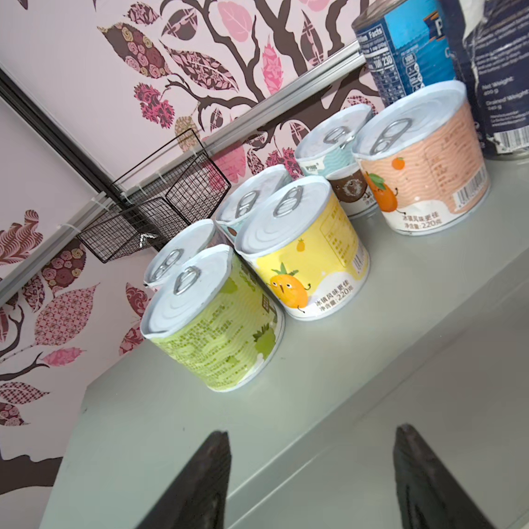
Operator: How far should the hand move laterally to line up with the green can at x=209, y=318?
A. 5.6 cm left B. 5.6 cm right
Robot: A
Operator: please estimate depth for the green can at x=209, y=318
A. 18.0 cm B. 39.1 cm
Robot: A
